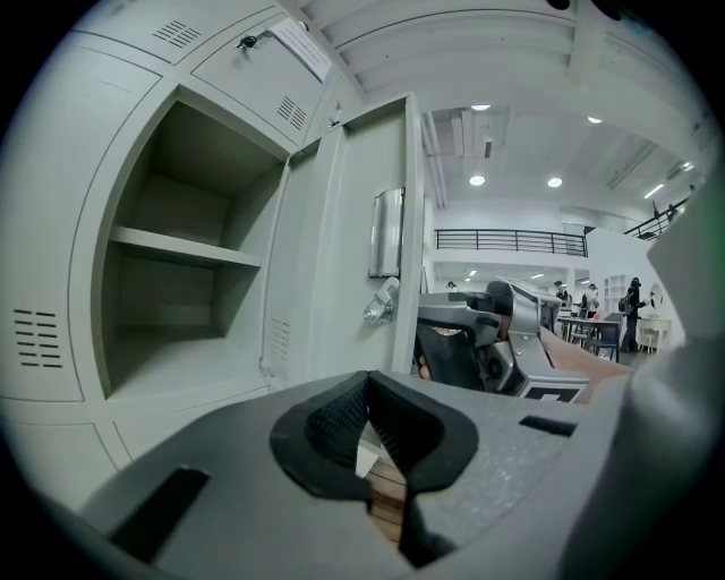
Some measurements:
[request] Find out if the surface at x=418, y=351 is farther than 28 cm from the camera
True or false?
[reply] false
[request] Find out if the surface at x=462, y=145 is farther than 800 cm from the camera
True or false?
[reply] false
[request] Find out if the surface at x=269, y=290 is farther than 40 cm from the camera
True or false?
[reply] false
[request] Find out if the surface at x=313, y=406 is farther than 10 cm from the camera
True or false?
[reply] false
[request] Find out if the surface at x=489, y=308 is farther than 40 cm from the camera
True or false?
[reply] false
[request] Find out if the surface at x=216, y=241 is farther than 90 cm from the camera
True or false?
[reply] false
